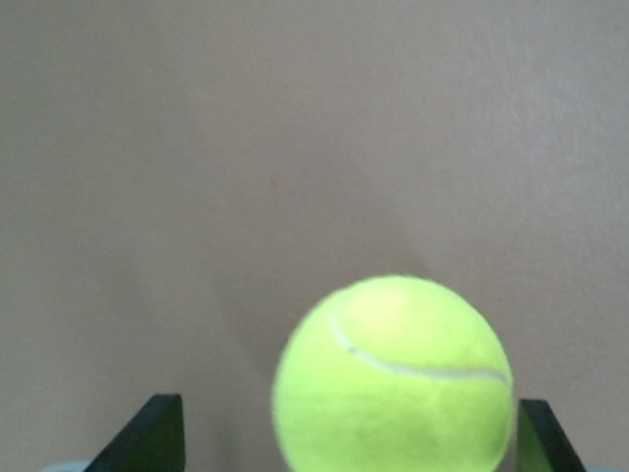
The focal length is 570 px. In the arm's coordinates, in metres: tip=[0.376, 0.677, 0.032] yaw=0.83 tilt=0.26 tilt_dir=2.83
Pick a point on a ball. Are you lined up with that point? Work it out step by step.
Ball: pixel (394, 401)
Spot straight below the gripper: (354, 412)
Error right in the picture: about 0.013 m
Error up in the picture: about 0.006 m
Picture right, in the arm's axes = (cos(yaw), sin(yaw)) = (cos(0.83), sin(0.83)) = (0.675, 0.738)
Picture up, in the arm's axes = (-sin(yaw), cos(yaw)) = (-0.738, 0.675)
Move = error right * picture right + error up * picture up = 0.013 * (0.675, 0.738) + 0.006 * (-0.738, 0.675) = (0.004, 0.014) m
Goal = tip + move = (0.376, 0.677) + (0.004, 0.014) = (0.380, 0.691) m
Length of the move = sqrt(0.004^2 + 0.014^2) = 0.015 m
Lined up (within 0.02 m)? 0.015 < 0.02, so yes
